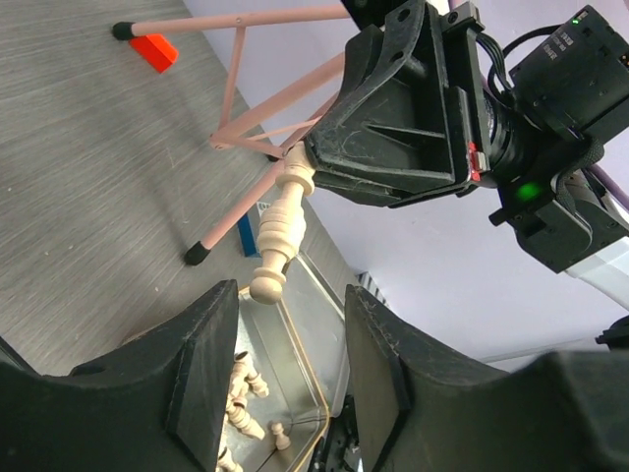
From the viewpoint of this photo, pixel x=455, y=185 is 208 mm away.
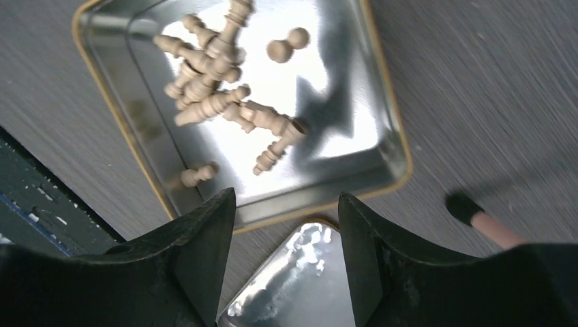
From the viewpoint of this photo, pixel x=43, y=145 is 292 mm away.
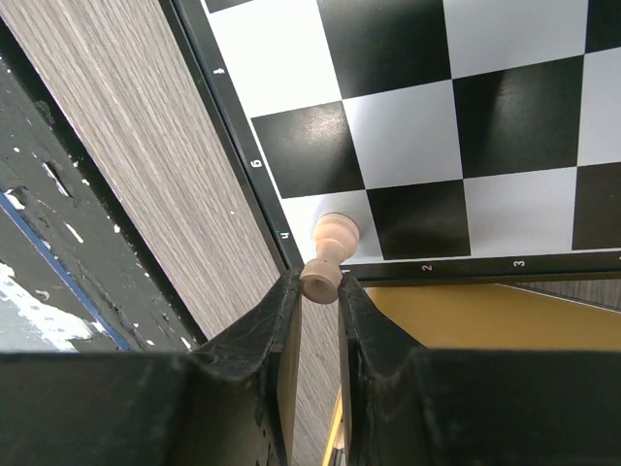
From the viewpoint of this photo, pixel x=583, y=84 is 104 mm away.
